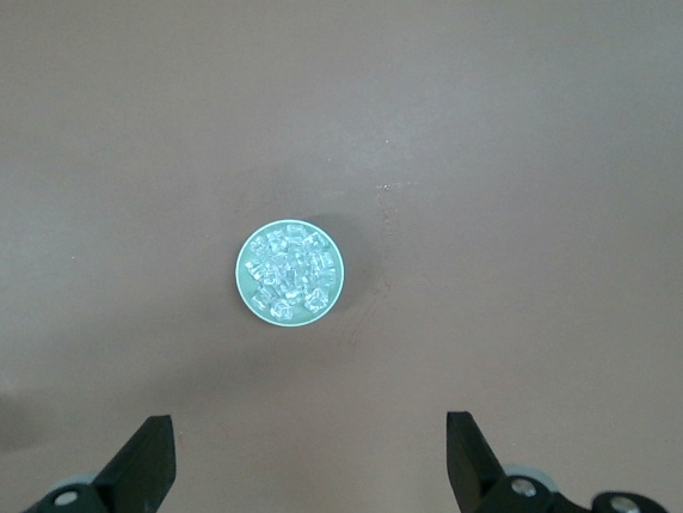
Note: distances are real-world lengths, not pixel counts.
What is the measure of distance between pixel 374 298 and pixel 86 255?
39.2 centimetres

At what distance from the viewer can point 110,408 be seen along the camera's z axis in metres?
0.64

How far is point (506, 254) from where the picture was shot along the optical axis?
63.3cm

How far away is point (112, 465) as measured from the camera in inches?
4.57

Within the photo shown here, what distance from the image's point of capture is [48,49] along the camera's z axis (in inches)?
23.05

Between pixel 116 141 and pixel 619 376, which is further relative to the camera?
pixel 619 376

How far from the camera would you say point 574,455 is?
67.2cm

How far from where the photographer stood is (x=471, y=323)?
0.64m

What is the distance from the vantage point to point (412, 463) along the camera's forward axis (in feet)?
2.19

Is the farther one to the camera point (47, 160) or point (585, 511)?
point (47, 160)

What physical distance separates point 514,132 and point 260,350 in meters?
0.45

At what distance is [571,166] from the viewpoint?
62.1cm

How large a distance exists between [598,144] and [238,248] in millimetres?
506

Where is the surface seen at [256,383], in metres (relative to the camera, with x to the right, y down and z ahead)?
(-0.119, 0.176, 0.645)

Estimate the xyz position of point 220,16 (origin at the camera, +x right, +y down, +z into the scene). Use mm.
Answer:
(-155, -308, 586)

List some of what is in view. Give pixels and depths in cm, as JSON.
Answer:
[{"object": "ice", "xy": [289, 273], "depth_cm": 59.3}]

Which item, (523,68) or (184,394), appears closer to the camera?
(523,68)

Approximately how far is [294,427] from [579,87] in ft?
1.99
